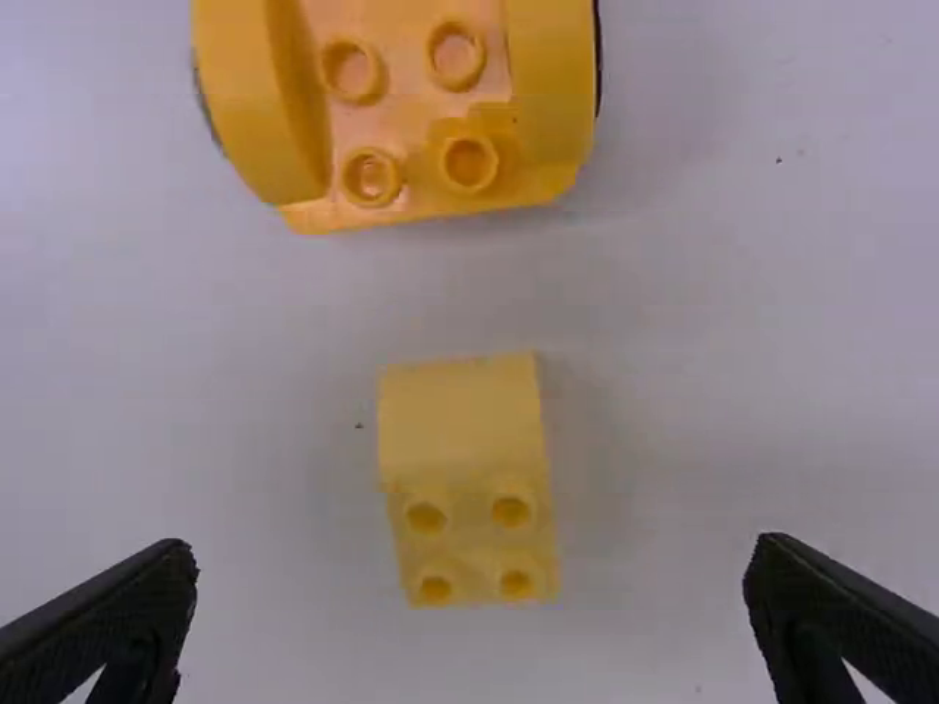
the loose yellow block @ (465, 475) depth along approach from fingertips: 1.8 centimeters
